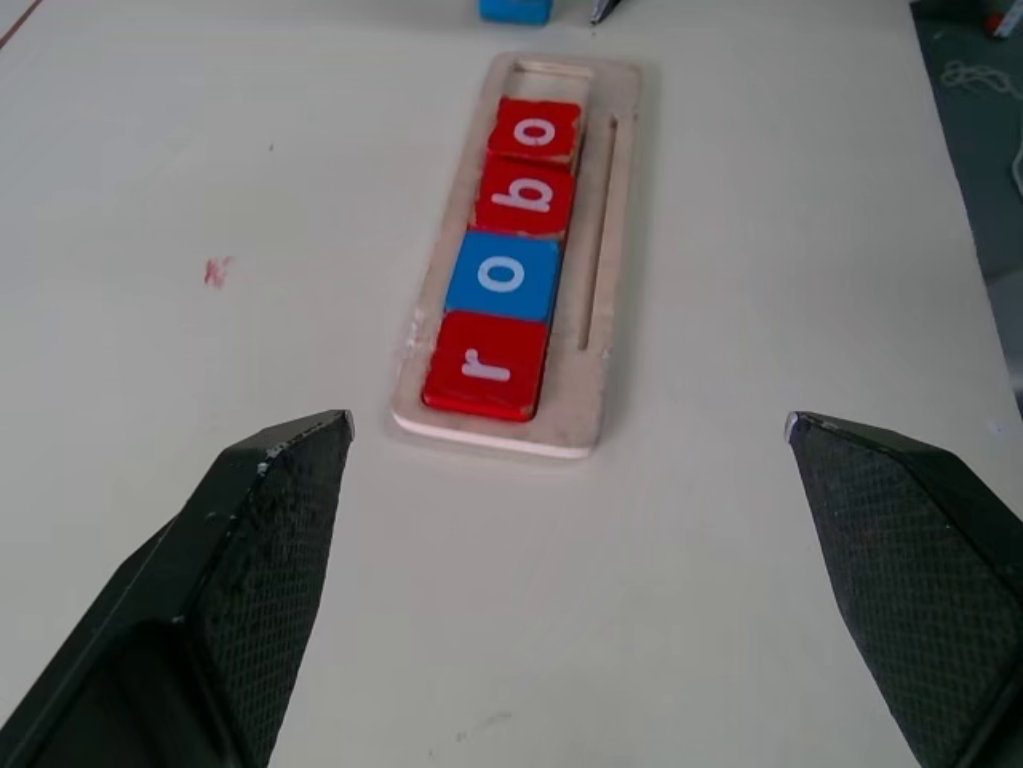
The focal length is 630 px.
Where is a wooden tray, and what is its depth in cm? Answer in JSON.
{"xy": [563, 431], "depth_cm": 17.4}
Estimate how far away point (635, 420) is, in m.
0.18
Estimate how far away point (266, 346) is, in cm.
18.6
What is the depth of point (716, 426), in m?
0.18
